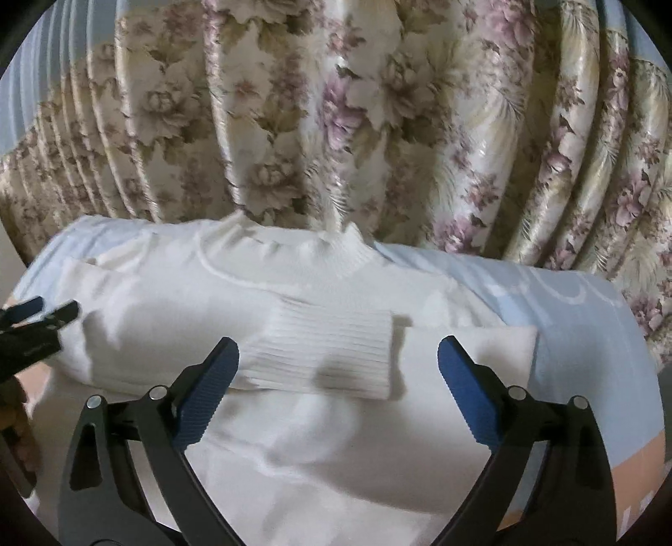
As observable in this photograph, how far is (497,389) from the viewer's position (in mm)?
68

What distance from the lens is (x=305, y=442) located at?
0.408 feet

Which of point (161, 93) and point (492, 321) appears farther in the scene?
point (161, 93)

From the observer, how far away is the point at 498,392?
6.6 centimetres

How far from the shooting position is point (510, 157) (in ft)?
0.905

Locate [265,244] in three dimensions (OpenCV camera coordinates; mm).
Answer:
(-70, -24, 250)

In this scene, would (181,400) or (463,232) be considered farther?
(463,232)

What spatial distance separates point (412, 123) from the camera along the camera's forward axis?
36.3 cm

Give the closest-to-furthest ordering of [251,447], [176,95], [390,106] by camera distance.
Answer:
[251,447]
[390,106]
[176,95]

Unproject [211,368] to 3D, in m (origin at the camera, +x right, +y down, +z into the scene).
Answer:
(-0.046, 0.037, 0.083)

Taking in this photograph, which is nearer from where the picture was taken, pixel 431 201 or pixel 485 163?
pixel 485 163

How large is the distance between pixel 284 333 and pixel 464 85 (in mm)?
384

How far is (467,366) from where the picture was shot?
0.083 meters

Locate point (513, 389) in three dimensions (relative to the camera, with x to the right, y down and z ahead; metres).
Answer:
(0.060, 0.041, 0.065)

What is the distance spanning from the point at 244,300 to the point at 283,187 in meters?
0.367

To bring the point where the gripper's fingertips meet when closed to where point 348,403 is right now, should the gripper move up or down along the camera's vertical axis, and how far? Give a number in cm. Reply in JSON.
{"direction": "down", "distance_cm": 4.4}

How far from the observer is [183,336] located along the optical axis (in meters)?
0.169

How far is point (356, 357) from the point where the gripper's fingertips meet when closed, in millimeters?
42

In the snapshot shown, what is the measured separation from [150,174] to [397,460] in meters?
0.599

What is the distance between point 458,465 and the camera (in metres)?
0.100

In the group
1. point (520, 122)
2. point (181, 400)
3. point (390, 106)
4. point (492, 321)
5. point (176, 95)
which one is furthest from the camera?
point (176, 95)

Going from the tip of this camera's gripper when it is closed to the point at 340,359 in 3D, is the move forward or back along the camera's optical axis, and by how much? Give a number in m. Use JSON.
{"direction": "forward", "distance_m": 0.033}

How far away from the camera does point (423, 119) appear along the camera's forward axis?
356 millimetres

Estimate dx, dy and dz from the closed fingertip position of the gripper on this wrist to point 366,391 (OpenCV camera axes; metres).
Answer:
(0.018, 0.038, 0.016)

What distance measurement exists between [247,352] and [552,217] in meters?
0.451

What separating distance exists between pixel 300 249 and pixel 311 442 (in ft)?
0.553

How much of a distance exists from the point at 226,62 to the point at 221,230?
0.296m
